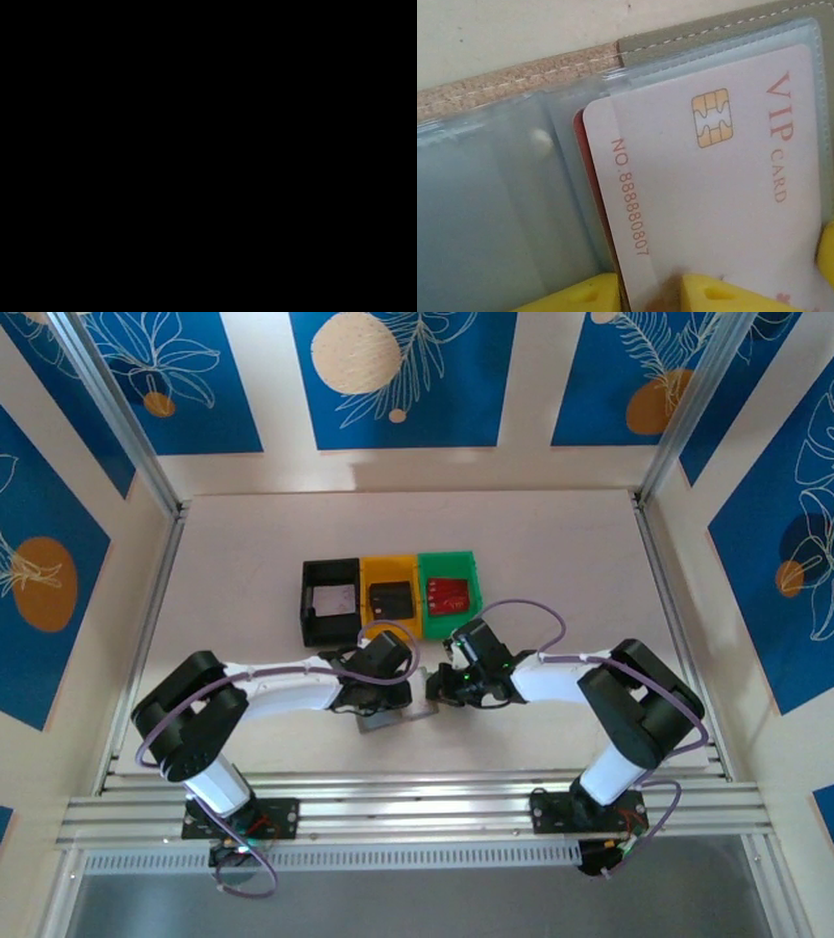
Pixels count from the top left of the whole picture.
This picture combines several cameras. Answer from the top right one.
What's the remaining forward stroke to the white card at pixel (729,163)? approximately 17 mm
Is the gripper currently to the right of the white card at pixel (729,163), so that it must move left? no
